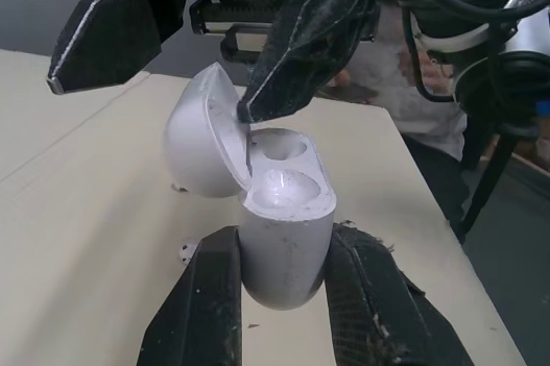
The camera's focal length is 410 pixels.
Grasp planning: width of the lid?
~20 mm

how far away is the lid from the camera in this shot
~85 mm

The lid — real length?
~29 mm

